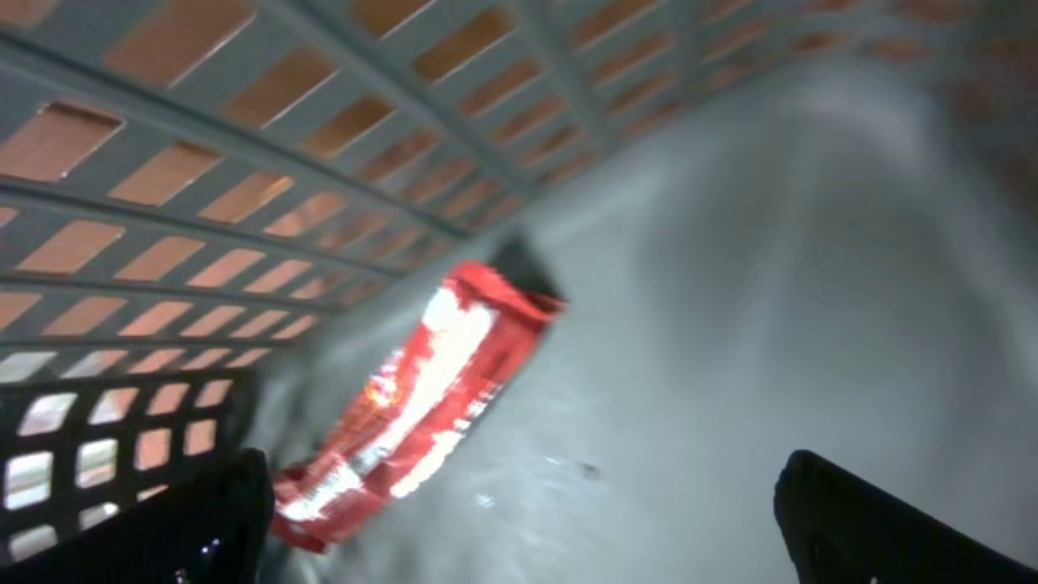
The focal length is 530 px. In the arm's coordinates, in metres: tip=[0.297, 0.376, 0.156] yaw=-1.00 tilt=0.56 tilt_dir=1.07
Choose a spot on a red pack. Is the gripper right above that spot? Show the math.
Red pack: at (406, 422)
Going straight down, the gripper lands at: (611, 382)
Error right in the picture ~ -0.086 m
Error up in the picture ~ -0.020 m
Picture right, in the arm's axes = (cos(yaw), sin(yaw)) = (cos(-1.00), sin(-1.00)) = (0.540, -0.841)
Picture up, in the arm's axes = (-sin(yaw), cos(yaw)) = (0.841, 0.540)
Move = error right * picture right + error up * picture up = -0.086 * (0.540, -0.841) + (-0.020) * (0.841, 0.540) = (-0.063, 0.062) m
New position = tip + move = (0.297, 0.376) + (-0.063, 0.062) = (0.234, 0.438) m
Length of the move = sqrt((-0.063)**2 + 0.062**2) = 0.088 m
Lined up (within 0.02 m)? 0.088 >= 0.02, so no
